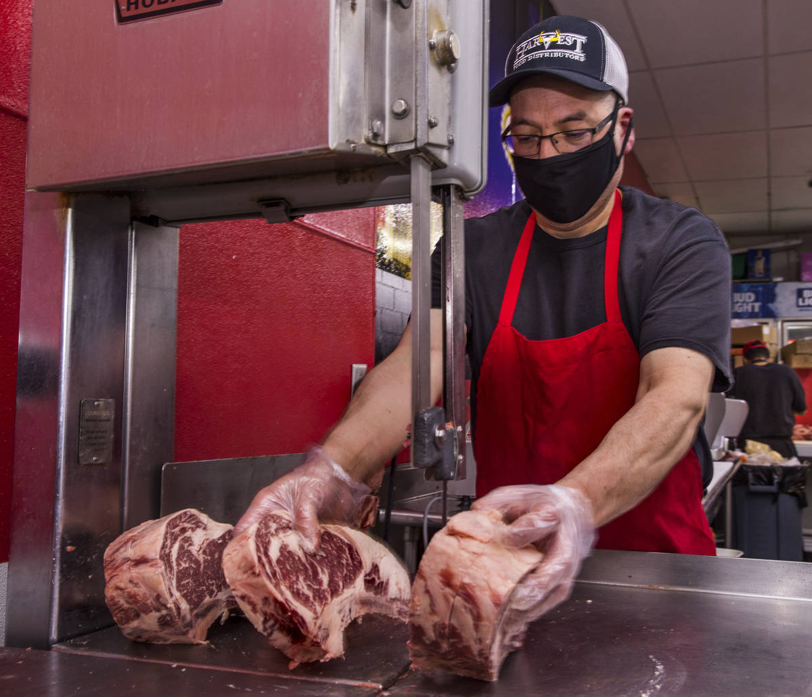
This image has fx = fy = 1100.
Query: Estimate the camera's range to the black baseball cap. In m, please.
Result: roughly 1.59 m
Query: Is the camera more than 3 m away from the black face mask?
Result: nope
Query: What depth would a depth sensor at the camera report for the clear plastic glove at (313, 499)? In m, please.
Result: roughly 1.32 m
